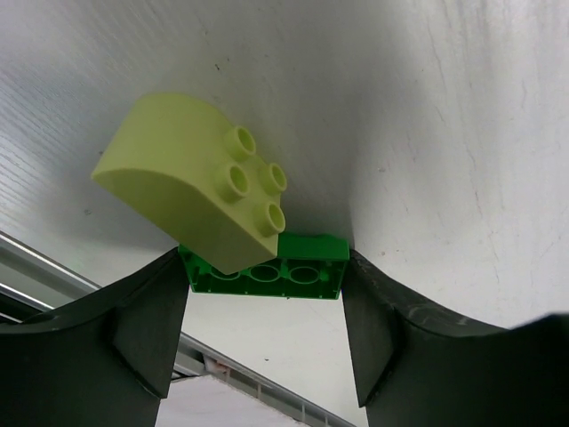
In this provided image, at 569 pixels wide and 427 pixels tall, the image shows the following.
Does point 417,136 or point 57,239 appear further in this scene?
point 57,239

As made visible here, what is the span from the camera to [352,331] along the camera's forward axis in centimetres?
12.3

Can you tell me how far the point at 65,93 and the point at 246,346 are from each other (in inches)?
7.37

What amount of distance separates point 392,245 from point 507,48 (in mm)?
79

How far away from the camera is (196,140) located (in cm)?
8.6

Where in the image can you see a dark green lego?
(264,267)

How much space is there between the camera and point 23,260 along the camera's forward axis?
18.6cm

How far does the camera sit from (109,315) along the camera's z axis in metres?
0.078

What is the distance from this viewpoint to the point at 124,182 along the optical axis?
0.079 meters

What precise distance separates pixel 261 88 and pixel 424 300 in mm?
70

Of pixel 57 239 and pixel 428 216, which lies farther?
pixel 57 239

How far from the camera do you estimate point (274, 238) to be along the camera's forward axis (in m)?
0.100

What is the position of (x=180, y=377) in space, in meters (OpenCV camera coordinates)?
(-0.082, 0.136, 0.294)

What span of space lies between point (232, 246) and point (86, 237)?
8.8 centimetres

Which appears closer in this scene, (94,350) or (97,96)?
(94,350)

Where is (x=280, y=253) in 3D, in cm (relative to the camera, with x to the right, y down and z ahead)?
(0.1, 1.3, 13.0)

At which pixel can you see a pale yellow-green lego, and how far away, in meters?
(192,178), 0.080 meters

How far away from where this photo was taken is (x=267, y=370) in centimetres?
27.0

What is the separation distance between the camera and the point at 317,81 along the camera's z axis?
0.091m
